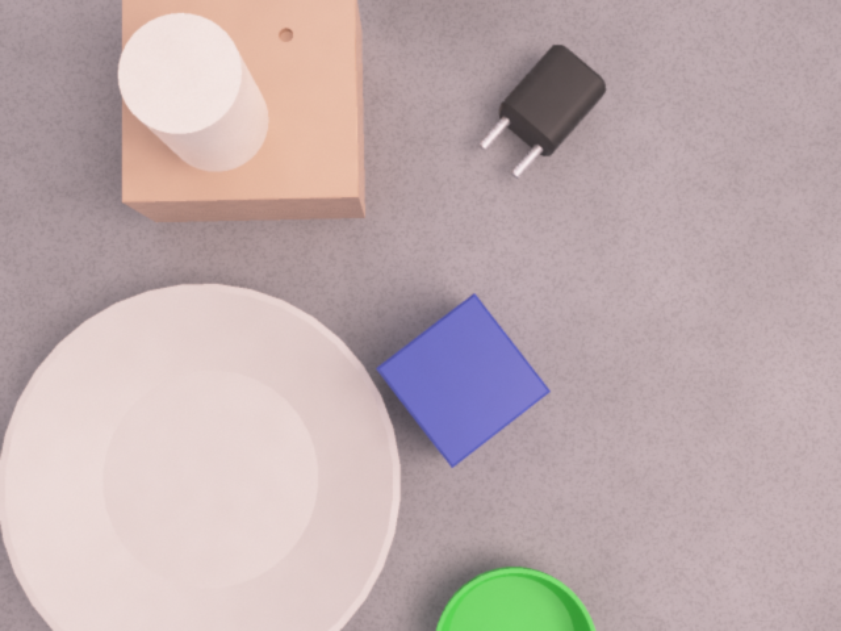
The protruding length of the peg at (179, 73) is 55 mm.
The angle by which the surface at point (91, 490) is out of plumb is 65 deg.
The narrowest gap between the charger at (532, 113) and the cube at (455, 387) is 59 mm.
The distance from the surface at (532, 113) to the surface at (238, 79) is 136 mm.
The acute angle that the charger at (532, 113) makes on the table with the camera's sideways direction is 49 deg.
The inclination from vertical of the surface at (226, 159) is 0 deg.
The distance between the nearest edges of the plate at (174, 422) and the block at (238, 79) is 31 mm.
